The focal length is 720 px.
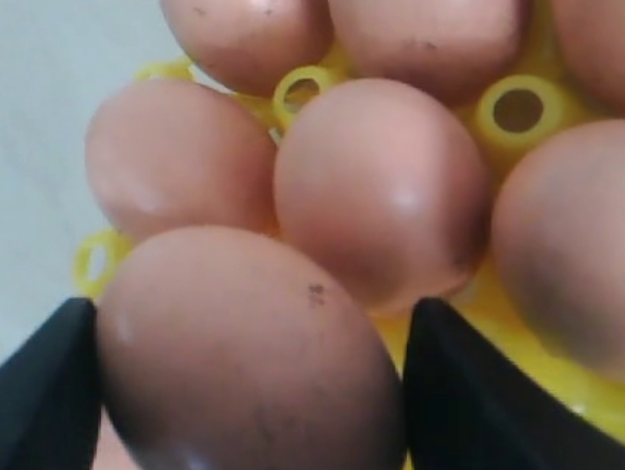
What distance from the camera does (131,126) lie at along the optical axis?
0.525ft

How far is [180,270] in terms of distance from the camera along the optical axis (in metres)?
0.10

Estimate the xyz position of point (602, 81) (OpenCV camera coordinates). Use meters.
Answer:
(0.053, -0.028, 0.134)

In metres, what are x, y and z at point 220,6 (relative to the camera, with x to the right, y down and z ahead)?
(-0.021, -0.052, 0.159)

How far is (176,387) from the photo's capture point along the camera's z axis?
0.10 m

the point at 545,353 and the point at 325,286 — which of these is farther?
the point at 545,353

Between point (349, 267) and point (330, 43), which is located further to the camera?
point (330, 43)

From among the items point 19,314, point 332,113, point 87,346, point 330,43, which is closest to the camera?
point 87,346

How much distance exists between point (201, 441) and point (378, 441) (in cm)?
2.4

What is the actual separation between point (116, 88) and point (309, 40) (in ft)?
0.39

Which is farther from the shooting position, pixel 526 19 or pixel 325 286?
pixel 526 19

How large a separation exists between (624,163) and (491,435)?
5.1 centimetres

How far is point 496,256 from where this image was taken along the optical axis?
13.0cm

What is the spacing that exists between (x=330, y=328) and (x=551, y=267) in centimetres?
4.0

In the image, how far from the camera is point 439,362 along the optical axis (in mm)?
101

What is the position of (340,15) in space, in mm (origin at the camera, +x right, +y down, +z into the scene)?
(6, -46, 149)

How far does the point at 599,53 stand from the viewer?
0.428 ft

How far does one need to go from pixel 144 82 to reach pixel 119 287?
78mm

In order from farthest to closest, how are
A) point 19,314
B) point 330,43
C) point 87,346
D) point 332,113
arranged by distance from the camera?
point 19,314, point 330,43, point 332,113, point 87,346

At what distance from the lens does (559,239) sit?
116 mm

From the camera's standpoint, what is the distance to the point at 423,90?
0.15m

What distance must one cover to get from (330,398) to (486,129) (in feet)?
0.23

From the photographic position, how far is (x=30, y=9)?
0.949ft
